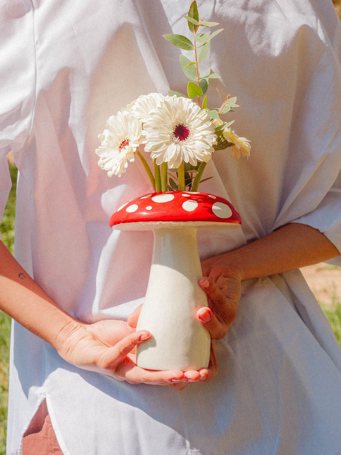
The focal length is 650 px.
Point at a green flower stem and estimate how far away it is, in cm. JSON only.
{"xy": [147, 169], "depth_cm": 84.1}
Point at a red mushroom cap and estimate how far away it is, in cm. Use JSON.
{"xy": [175, 212], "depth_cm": 76.7}
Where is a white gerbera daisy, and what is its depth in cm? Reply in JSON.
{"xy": [179, 133], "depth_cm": 78.0}
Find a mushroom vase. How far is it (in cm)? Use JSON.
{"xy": [175, 274], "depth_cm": 81.7}
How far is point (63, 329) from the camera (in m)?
0.889
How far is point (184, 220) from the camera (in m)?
0.767
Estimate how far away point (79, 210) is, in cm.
92.4
